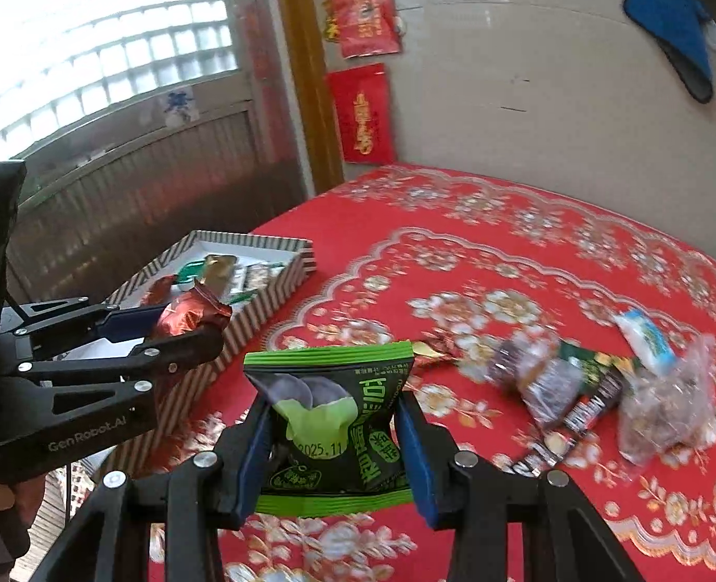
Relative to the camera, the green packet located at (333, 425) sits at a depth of four inches.
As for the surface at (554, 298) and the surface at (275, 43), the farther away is the surface at (275, 43).
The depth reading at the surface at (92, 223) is seventeen inches.
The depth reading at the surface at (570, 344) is nine inches.
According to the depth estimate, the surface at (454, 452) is three inches from the camera.
